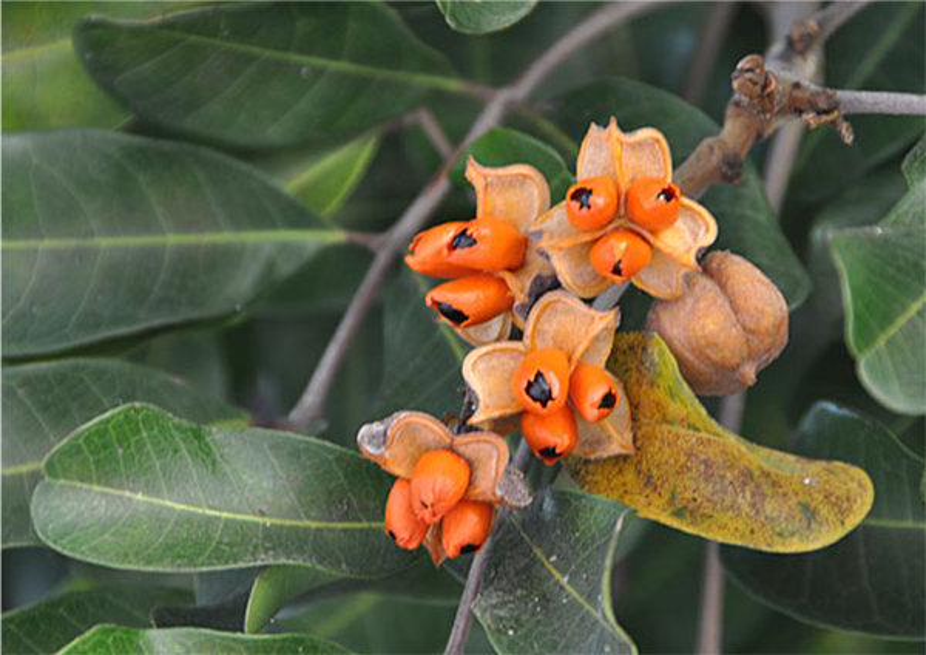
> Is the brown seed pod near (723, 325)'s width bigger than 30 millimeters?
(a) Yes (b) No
(b) No
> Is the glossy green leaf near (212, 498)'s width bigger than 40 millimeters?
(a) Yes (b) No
(b) No
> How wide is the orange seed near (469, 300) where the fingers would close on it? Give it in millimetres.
7 millimeters.
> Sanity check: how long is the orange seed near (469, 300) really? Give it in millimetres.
12 millimeters.
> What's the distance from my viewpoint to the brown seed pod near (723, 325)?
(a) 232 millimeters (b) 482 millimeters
(a) 232 millimeters
